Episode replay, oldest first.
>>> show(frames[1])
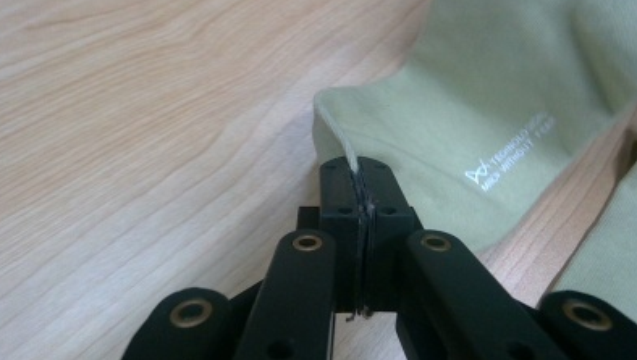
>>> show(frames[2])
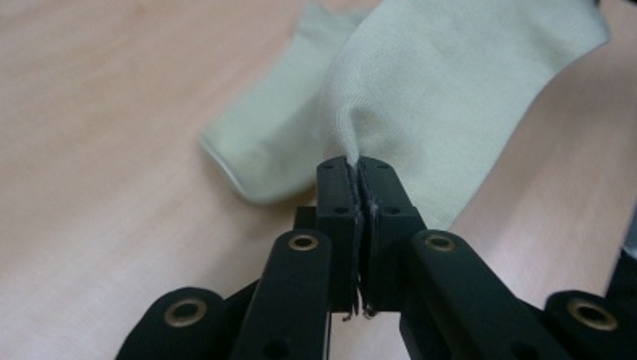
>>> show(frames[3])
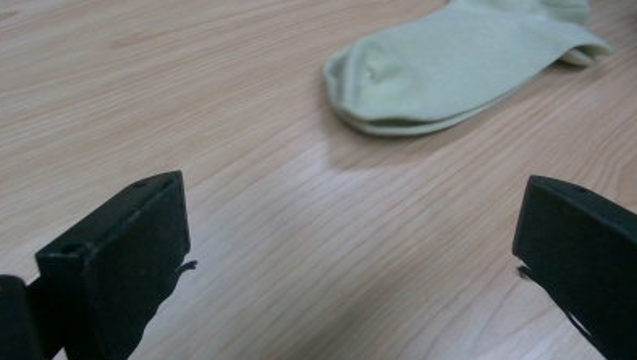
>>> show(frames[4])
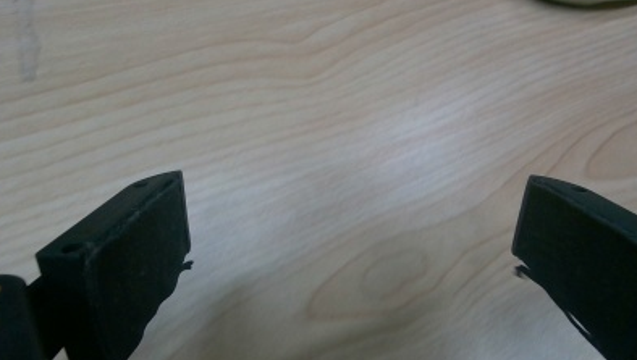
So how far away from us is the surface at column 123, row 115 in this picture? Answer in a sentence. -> The camera is separated from the surface at column 123, row 115 by 14.7 cm.
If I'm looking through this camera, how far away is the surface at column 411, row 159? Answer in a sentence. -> The distance from the camera to the surface at column 411, row 159 is 14.3 cm.
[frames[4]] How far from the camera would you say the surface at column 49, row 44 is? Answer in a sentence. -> The distance from the camera to the surface at column 49, row 44 is 16.7 cm.
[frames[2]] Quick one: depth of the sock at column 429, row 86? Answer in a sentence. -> Measured from the camera, the sock at column 429, row 86 is 12.8 cm away.
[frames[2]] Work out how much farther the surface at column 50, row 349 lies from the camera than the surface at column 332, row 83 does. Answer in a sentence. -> Along the depth axis, the surface at column 50, row 349 lies beyond the surface at column 332, row 83 by 3.8 cm.
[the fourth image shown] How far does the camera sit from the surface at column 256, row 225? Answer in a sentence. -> The distance between the lens and the surface at column 256, row 225 is 12.6 cm.
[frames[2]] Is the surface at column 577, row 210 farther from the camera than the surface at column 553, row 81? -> No
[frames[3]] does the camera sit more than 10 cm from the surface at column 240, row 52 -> Yes
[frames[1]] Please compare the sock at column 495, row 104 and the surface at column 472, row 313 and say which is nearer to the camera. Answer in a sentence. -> Of the two, the sock at column 495, row 104 and the surface at column 472, row 313, the one nearest the camera is the surface at column 472, row 313.
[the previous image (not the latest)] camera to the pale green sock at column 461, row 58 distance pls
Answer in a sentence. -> The pale green sock at column 461, row 58 is at a depth of 19.9 cm.
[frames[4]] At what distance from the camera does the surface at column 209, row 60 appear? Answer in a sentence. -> The scene depth at the surface at column 209, row 60 is 16.6 cm.
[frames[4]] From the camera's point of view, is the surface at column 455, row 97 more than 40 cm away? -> No
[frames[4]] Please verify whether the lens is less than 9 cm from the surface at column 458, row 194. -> No
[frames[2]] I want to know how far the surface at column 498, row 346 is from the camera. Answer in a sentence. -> From the look of it, the surface at column 498, row 346 is 4.9 cm from the camera.
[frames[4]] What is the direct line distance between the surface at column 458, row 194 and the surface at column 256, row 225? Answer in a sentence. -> The distance of the surface at column 458, row 194 from the surface at column 256, row 225 is about 7.8 cm.
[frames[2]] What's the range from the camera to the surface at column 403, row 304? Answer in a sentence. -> Along the camera's viewing axis, the surface at column 403, row 304 is 8.0 cm out.
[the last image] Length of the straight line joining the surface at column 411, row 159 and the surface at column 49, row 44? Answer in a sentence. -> The Euclidean distance from the surface at column 411, row 159 to the surface at column 49, row 44 measures 17.8 cm.
